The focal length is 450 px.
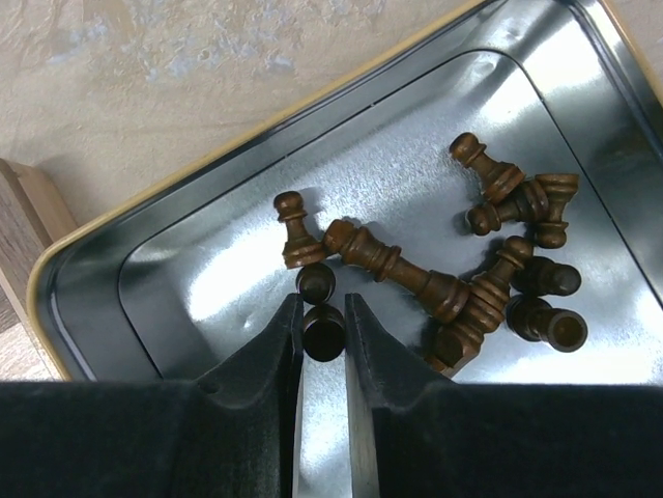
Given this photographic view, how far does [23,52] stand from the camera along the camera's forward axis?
179 millimetres

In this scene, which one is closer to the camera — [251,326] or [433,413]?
[433,413]

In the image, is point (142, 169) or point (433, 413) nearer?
point (433, 413)

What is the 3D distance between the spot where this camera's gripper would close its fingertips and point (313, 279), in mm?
11

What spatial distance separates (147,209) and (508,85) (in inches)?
5.49

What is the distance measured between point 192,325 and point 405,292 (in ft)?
0.275

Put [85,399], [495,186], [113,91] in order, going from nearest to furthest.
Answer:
[85,399] → [495,186] → [113,91]

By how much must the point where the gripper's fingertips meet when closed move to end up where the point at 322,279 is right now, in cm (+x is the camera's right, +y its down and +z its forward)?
(-0.1, -0.7, 0.8)

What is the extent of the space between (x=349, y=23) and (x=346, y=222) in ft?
0.267

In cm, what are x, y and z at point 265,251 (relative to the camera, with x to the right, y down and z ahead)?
(-2.5, 0.1, 17.4)

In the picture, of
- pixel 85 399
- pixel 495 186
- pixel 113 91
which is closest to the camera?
pixel 85 399

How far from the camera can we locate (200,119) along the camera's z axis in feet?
0.586

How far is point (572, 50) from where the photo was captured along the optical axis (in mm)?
143

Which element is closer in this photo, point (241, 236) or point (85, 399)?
point (85, 399)

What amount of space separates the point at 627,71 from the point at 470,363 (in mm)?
109

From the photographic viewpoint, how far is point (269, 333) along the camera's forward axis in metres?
0.105

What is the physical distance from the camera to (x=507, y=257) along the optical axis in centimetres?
16.2

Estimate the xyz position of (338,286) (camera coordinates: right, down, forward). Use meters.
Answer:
(0.003, 0.015, 0.174)

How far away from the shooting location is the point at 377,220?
0.572 ft

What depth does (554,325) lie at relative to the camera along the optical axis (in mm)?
145

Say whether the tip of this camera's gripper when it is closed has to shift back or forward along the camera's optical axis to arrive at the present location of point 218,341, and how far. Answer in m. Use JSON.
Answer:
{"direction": "forward", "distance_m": 0.025}

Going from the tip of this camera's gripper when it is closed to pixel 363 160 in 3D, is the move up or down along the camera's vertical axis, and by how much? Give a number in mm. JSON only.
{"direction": "up", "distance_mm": 52}

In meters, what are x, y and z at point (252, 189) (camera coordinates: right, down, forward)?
(-0.031, -0.023, 0.174)

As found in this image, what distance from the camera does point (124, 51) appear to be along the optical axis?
0.588 feet

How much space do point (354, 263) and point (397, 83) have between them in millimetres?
68

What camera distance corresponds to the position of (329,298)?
17.4 centimetres

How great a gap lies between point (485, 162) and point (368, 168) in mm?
43
